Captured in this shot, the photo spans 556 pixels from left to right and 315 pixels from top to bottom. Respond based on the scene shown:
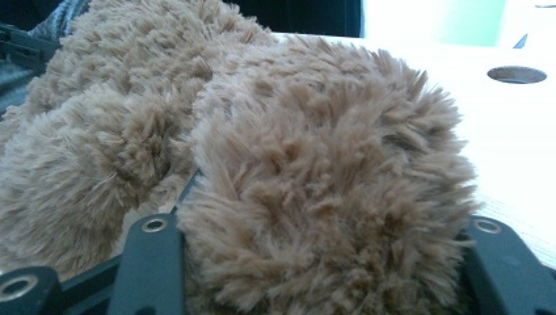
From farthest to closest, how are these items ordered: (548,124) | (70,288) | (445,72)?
(445,72), (548,124), (70,288)

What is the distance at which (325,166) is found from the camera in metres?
0.069

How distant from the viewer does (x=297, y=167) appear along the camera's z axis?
0.069 metres

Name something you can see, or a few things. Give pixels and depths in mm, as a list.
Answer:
- bear (315, 171): 69 mm

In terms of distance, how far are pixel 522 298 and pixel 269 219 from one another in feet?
0.169

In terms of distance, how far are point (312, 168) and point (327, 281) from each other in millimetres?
26

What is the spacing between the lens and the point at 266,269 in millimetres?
64

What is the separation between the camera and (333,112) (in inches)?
2.86

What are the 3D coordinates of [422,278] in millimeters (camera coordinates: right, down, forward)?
(33, 28, 64)

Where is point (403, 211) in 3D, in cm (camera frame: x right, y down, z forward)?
(2.9, 1.3, 6.5)

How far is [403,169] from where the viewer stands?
0.226 feet

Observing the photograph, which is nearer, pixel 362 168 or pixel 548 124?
pixel 362 168

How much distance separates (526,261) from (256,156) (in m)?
0.064

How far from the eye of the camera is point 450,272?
0.063 metres

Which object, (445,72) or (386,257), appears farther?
(445,72)

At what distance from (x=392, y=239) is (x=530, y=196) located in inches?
6.53

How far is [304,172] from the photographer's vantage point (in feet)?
0.227

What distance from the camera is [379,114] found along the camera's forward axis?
0.234ft
